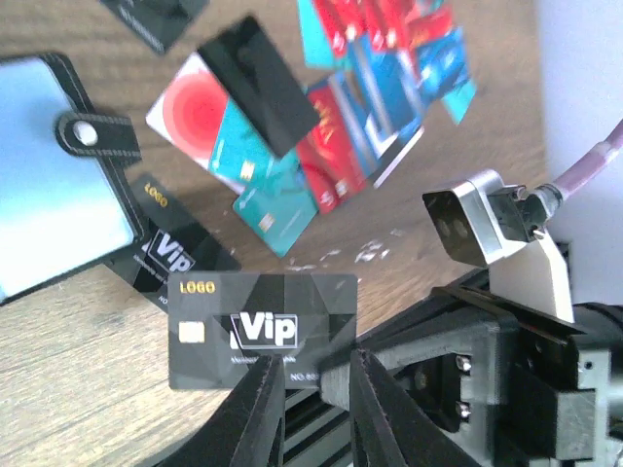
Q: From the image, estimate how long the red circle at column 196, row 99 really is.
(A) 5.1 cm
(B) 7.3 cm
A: (A) 5.1 cm
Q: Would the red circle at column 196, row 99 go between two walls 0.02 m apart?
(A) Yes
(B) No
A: (B) No
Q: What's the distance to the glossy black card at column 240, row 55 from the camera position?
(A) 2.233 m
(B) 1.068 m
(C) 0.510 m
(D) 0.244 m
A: (D) 0.244 m
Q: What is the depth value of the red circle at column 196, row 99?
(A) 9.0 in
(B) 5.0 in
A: (A) 9.0 in
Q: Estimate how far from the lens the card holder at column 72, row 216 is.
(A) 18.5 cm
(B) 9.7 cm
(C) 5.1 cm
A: (A) 18.5 cm
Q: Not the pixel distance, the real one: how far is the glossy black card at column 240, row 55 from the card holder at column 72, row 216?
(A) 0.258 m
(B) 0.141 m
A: (B) 0.141 m
